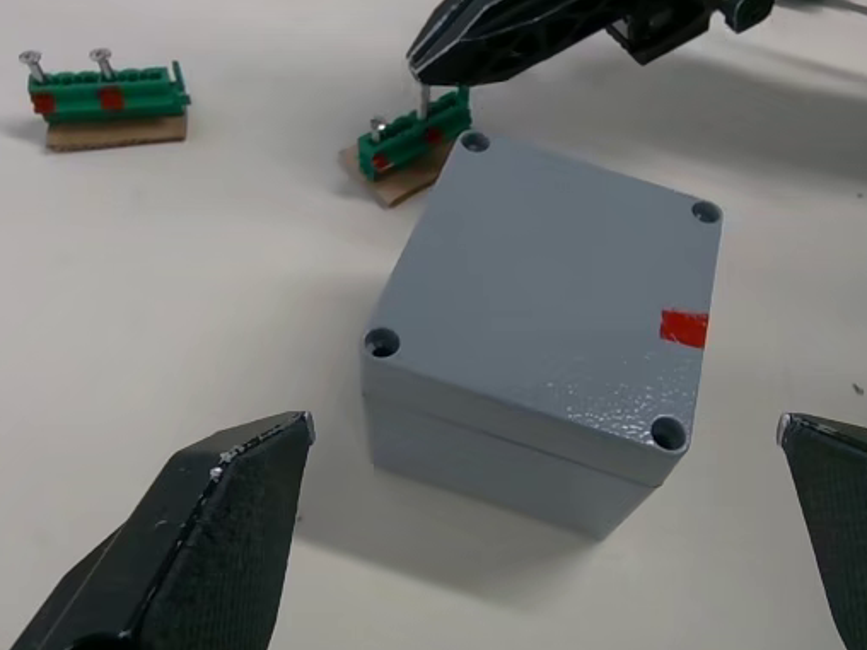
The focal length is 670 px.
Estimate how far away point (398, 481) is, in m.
0.187
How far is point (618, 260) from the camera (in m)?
0.163
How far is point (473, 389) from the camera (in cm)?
13.9
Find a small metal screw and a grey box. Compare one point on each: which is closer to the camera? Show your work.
Small metal screw: pixel (101, 57), depth ≈ 21.8 cm
Grey box: pixel (535, 352), depth ≈ 14.6 cm
Comparison: 14.6 < 21.8
Closer to the camera: grey box
